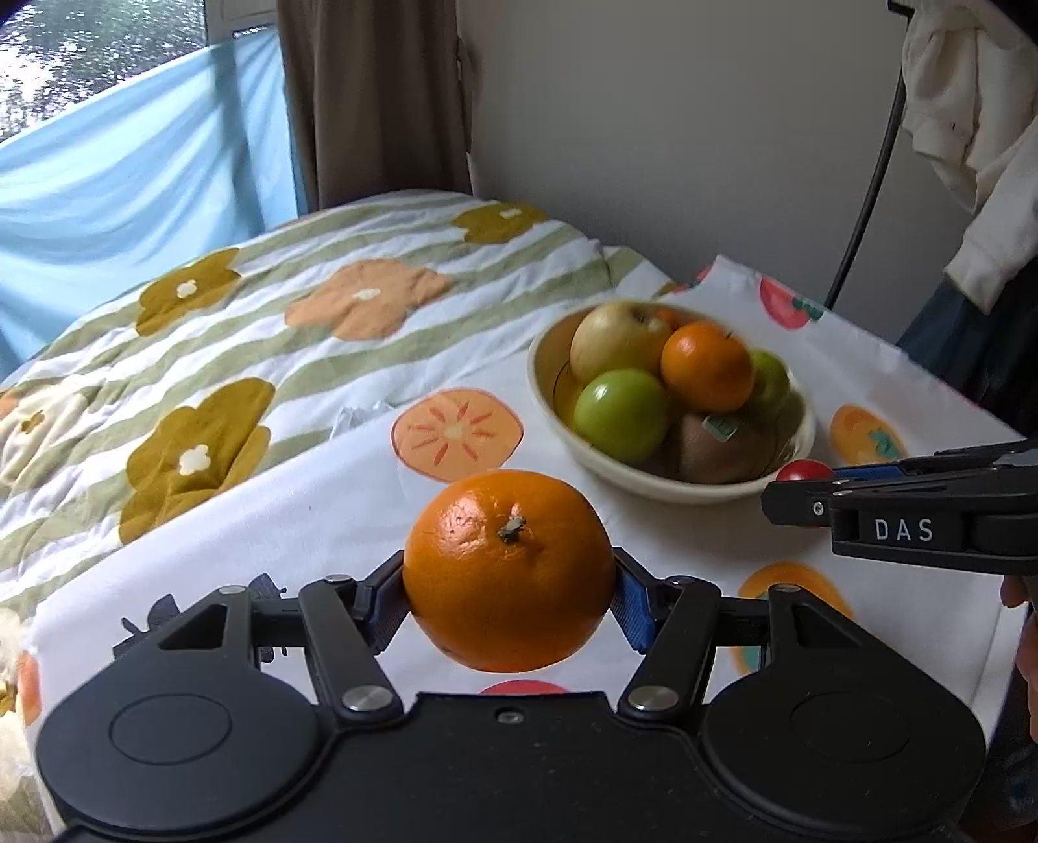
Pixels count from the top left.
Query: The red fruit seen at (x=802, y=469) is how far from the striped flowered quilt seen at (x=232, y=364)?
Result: 29.7 inches
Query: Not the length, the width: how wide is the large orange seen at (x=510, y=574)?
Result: 2.1 inches
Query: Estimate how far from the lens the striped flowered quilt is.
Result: 26.1 inches
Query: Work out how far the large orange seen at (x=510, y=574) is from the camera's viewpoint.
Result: 4.4 inches
